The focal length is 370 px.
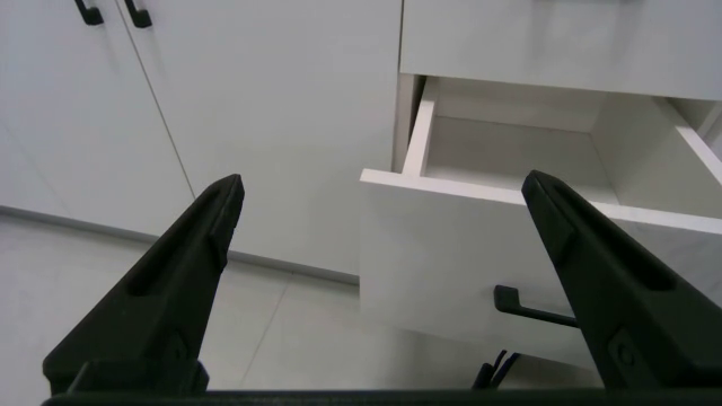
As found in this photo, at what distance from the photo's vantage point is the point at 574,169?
1.737 ft

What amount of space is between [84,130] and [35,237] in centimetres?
44.4

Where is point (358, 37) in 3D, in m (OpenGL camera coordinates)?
(-0.001, 0.198, -0.431)

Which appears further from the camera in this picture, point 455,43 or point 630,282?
point 455,43

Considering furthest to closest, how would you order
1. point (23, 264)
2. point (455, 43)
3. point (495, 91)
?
point (23, 264), point (495, 91), point (455, 43)

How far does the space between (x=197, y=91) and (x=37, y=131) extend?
362 millimetres

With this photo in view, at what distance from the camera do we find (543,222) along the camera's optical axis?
11.8 cm

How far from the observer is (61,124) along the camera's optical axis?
628mm

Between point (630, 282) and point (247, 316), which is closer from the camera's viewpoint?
point (630, 282)

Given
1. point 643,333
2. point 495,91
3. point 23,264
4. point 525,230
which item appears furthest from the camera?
point 23,264

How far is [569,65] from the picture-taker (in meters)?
0.402

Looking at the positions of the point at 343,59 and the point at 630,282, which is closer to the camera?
the point at 630,282

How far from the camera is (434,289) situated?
13.73 inches

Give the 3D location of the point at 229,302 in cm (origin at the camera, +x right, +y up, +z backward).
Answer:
(-26.8, -19.6, -76.7)

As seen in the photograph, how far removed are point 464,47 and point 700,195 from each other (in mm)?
287

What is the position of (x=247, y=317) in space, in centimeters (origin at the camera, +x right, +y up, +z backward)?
(-22.5, -22.0, -74.7)

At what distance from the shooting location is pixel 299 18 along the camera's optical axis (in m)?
0.432

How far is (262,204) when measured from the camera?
63.6 cm

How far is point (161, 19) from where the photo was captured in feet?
1.547

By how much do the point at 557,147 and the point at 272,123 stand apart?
429 mm

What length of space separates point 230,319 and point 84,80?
1.586ft

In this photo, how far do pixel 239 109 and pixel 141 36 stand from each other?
0.153 meters

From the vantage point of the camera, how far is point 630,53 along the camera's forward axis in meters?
0.384
